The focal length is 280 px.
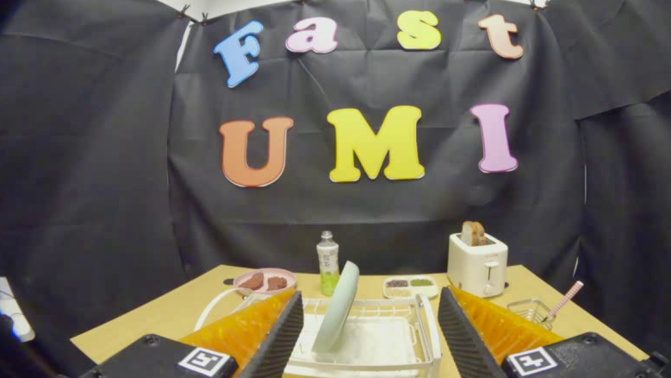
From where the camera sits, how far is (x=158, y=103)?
92.8cm

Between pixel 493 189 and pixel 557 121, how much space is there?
0.470 m

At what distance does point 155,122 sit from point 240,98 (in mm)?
389

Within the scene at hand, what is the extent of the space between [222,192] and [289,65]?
2.126 feet

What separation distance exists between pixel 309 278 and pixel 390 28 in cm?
117.2

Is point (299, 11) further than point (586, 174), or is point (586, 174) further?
point (299, 11)

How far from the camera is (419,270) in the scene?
38.59 inches

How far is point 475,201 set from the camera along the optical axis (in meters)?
0.946

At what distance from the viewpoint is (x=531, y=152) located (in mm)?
900

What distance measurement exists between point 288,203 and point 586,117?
127.8 cm

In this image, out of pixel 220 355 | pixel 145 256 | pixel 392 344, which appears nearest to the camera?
pixel 220 355

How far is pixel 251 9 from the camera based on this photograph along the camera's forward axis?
1.054 m

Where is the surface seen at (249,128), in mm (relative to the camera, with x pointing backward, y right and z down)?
(-1049, -349, -272)

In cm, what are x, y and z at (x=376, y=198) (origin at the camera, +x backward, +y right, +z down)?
(-100.3, 14.9, 4.2)

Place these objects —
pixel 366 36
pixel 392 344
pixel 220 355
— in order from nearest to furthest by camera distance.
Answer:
pixel 220 355 < pixel 392 344 < pixel 366 36

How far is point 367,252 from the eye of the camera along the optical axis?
3.308 ft

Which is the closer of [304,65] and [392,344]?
[392,344]

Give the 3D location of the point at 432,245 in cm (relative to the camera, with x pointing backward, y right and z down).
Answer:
(-97.2, 35.7, 24.4)

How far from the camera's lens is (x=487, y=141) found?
3.048 feet

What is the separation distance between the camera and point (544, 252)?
34.76 inches

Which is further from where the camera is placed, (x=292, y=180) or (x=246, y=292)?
(x=292, y=180)

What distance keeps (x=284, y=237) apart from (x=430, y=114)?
772 mm

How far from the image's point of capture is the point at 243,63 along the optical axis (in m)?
1.052
